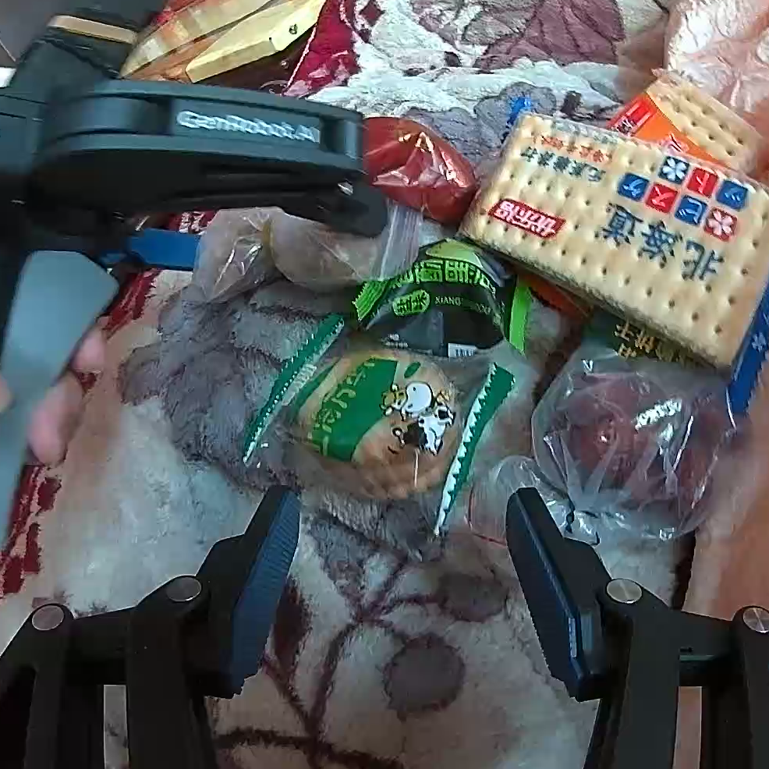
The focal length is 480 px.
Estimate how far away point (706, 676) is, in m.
0.06
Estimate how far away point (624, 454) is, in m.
0.11
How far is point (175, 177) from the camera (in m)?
0.10
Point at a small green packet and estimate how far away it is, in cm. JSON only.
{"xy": [455, 302], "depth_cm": 15.2}
